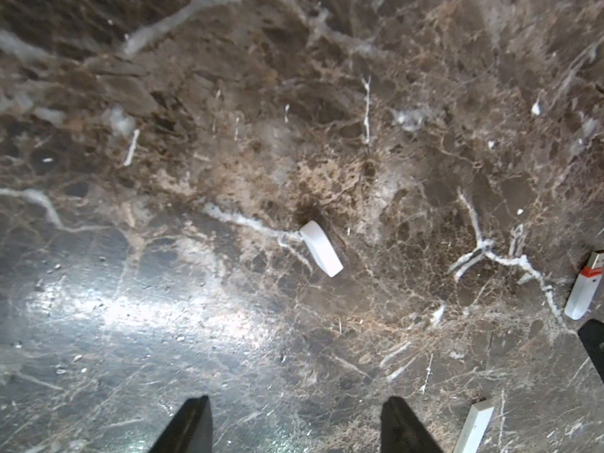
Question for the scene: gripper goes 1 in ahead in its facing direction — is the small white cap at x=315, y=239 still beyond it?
yes
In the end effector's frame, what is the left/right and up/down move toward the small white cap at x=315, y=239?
0.4 in to the right and 0.8 in up
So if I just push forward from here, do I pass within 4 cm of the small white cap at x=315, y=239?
yes
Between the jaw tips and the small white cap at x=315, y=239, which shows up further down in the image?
the jaw tips
